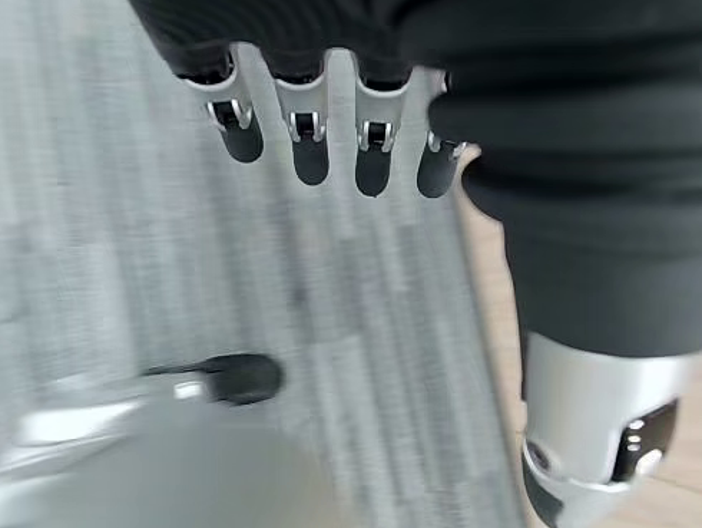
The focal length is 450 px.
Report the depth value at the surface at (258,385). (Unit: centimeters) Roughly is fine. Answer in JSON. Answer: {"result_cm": 58}
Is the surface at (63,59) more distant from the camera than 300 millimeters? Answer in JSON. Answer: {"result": true}
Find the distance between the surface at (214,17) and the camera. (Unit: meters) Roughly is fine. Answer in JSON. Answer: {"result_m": 0.08}
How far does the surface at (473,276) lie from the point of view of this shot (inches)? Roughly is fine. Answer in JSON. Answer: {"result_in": 28}
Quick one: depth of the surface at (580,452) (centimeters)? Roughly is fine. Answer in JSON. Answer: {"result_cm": 7}
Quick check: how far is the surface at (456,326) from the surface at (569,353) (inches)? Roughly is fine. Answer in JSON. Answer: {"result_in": 25}
